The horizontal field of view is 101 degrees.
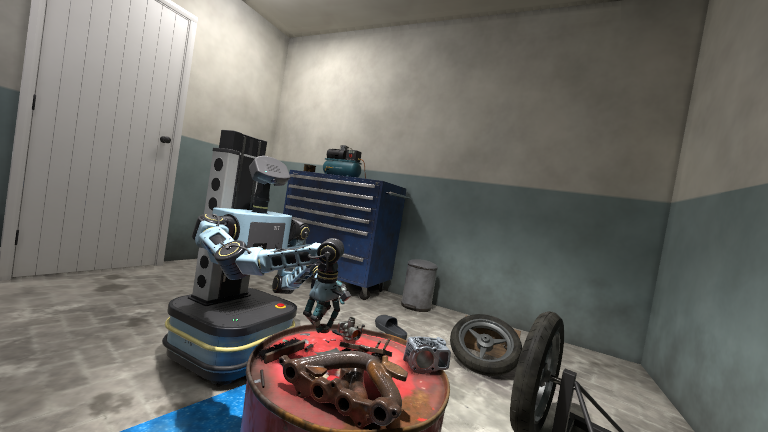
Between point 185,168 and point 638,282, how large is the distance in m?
3.646

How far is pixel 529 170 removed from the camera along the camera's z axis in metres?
2.471

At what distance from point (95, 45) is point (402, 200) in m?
2.389

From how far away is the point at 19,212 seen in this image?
6.132 ft

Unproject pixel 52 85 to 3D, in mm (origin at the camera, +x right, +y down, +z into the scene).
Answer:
(-1994, -785, 1901)

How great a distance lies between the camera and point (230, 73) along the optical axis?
302.5cm

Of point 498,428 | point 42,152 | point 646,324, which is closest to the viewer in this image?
point 498,428

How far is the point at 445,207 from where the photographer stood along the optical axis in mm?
2744

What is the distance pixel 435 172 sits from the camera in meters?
2.796

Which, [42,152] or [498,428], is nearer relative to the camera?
[498,428]

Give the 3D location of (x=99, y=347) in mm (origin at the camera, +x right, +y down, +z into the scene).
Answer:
(-1196, 553, 1328)

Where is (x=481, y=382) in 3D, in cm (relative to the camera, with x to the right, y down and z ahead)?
(47.8, 81.6, 154.8)

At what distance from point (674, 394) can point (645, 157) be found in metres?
1.454

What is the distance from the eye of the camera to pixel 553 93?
2422mm

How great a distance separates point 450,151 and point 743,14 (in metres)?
1.757

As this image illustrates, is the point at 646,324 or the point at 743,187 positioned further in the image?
the point at 646,324

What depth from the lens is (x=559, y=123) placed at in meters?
2.396

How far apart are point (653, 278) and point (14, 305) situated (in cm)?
367.9

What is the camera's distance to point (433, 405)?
2.736ft

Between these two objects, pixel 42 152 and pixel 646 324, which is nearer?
pixel 42 152

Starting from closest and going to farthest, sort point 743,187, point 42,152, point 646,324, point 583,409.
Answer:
point 583,409 → point 743,187 → point 42,152 → point 646,324

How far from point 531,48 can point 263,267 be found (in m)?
2.652

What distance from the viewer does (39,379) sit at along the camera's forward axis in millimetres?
1086
